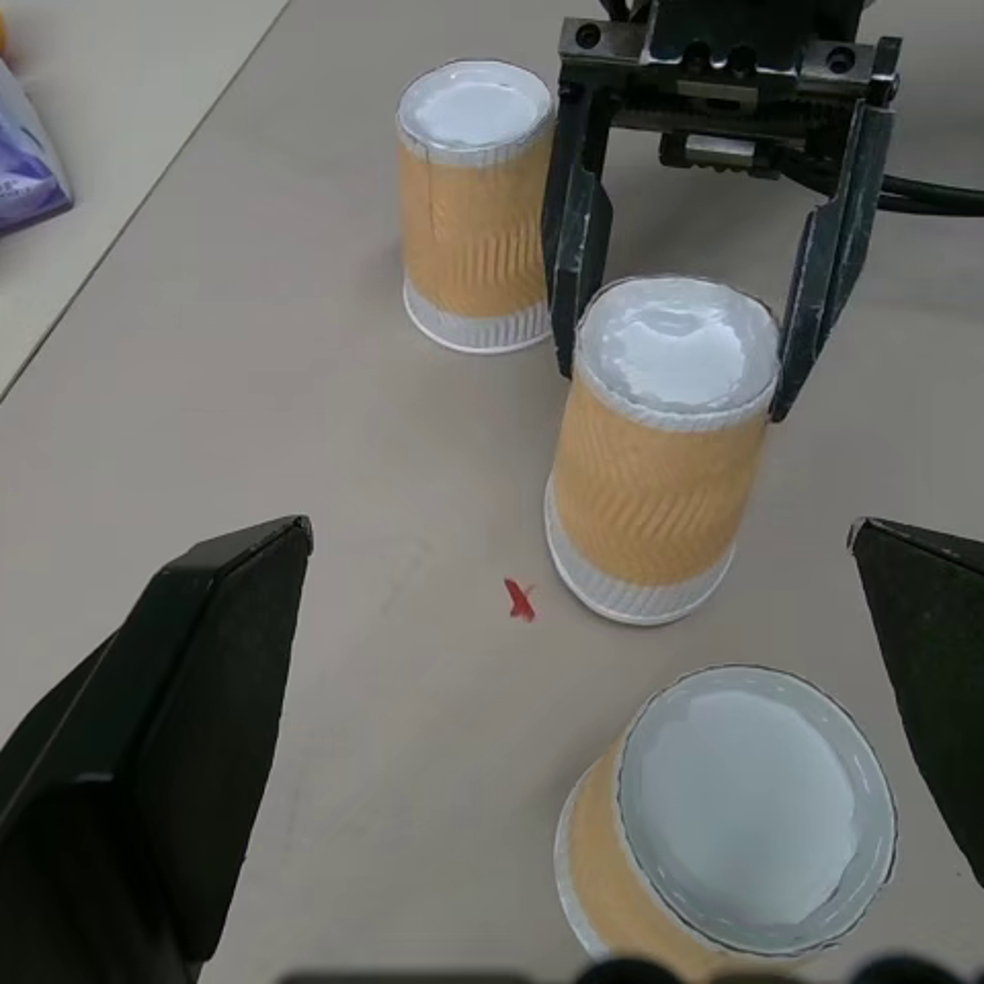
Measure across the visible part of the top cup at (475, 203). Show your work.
Actual span ≈ 10.1 cm
Edges: (475, 62), (475, 351)
Span in pixels = 351 - 62 = 289 px
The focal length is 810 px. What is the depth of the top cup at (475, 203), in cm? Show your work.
Distance from the camera = focal length · actual span / span in pixels = 810 · 10.1 / 289 = 28.3 cm
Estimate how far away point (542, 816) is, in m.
0.226
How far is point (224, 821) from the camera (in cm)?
7.4
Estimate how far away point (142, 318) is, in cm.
33.6
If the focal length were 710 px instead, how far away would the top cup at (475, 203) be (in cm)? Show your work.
Distance from the camera = focal length · actual span / span in pixels = 710 · 10.1 / 289 = 24.8 cm
